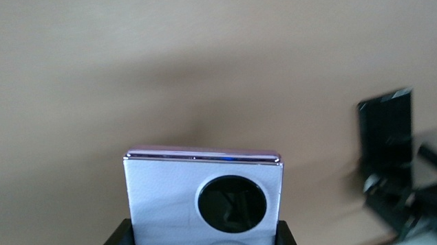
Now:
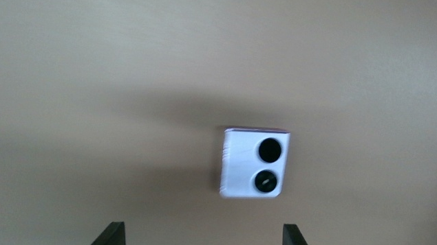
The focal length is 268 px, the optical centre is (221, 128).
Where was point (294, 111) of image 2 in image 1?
[408, 50]
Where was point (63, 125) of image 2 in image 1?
[214, 147]
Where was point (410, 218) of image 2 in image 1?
out of view
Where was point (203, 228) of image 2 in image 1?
[352, 186]
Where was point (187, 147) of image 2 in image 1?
[322, 123]
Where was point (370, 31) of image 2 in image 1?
out of view
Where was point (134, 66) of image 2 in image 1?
[258, 70]
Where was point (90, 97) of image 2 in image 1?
[229, 114]
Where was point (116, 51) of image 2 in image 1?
[239, 63]
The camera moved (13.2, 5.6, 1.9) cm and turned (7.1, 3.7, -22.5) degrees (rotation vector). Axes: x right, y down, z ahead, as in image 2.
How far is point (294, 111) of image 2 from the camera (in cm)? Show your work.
Match in image 1: (408, 50)
Lens distortion: small
With the camera's turn undone = (408, 50) rotated by (-7.1, -3.7, 22.5) degrees = (390, 156)
Parallax in x = 390 - 294 = 96 px
Pixels from centre = 390 - 221 = 169 px
Depth = (focal length * move right - pixels from centre * move ahead) / parallax = (268 * 13.2 - 169 * 1.9) / 96 = (3537.6 - 321.1) / 96 = 3216.5 / 96 = 33.5 cm
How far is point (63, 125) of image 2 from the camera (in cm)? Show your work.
Match in image 1: (214, 147)
Lens distortion: small
With the camera's turn undone = (214, 147) rotated by (-7.1, -3.7, 22.5) degrees = (183, 173)
Parallax in x = 183 - 63 = 120 px
Pixels from centre = 183 - 221 = -38 px
Depth = (focal length * move right - pixels from centre * move ahead) / parallax = (268 * 13.2 - (-38) * 1.9) / 120 = (3537.6 - (-72.2)) / 120 = 3609.8 / 120 = 30.1 cm
